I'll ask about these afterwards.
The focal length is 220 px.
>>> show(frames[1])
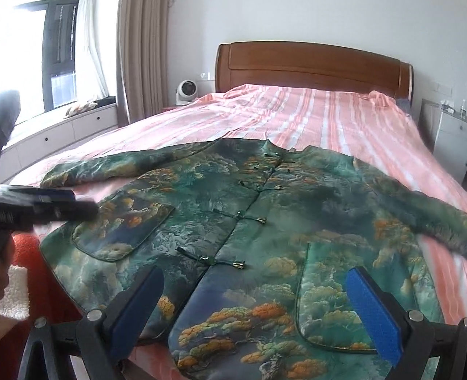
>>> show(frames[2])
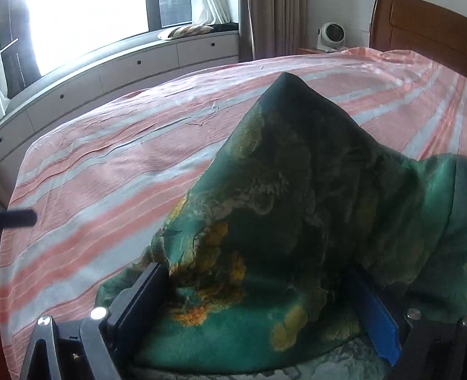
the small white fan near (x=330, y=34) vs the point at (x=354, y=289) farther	the small white fan near (x=330, y=34)
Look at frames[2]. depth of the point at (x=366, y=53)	1.08m
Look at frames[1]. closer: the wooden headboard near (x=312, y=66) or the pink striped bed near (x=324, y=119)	the pink striped bed
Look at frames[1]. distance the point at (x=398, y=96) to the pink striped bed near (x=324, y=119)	1.01m
